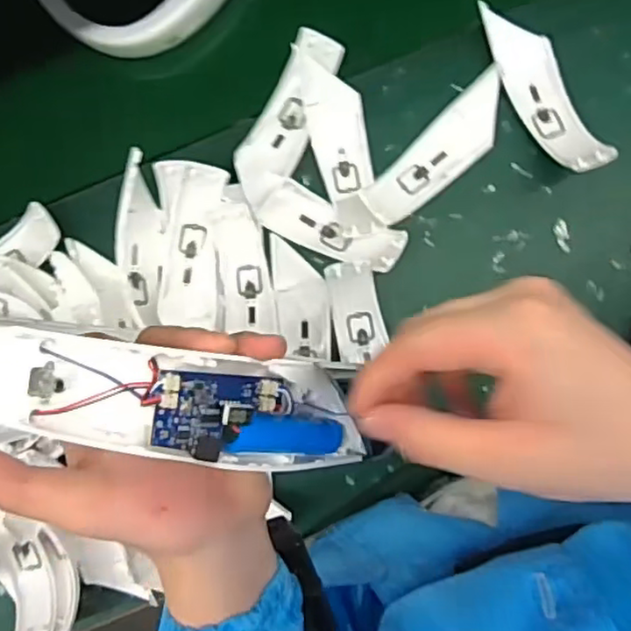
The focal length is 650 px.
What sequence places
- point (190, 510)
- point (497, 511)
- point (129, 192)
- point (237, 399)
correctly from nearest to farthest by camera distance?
point (190, 510), point (237, 399), point (497, 511), point (129, 192)

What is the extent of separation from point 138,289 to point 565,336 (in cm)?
46.7

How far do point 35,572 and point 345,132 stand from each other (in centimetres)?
50.4

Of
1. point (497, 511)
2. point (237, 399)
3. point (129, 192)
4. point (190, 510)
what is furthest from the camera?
point (129, 192)

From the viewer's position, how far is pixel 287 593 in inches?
11.58

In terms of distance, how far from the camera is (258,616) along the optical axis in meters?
0.271

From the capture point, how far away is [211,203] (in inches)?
23.07

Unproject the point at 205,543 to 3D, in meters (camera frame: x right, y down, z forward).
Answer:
(-0.043, 0.090, 0.254)

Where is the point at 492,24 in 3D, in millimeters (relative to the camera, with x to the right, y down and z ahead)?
(166, -273, 607)

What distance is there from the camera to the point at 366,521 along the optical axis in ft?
1.705

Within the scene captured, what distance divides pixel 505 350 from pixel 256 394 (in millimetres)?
121

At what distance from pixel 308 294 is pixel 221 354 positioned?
0.328 metres

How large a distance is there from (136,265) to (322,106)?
23.1 cm

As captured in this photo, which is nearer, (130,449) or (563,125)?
(130,449)

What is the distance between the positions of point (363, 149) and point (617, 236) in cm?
26.1

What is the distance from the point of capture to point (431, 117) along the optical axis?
2.047 ft

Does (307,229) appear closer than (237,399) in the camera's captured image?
No

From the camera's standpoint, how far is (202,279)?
608mm

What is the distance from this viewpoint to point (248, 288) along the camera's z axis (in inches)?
23.90

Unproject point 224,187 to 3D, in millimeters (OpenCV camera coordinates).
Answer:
(-84, -118, 595)

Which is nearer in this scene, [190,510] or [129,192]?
[190,510]

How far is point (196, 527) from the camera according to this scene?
25.1 centimetres

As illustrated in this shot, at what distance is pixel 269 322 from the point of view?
0.598 metres
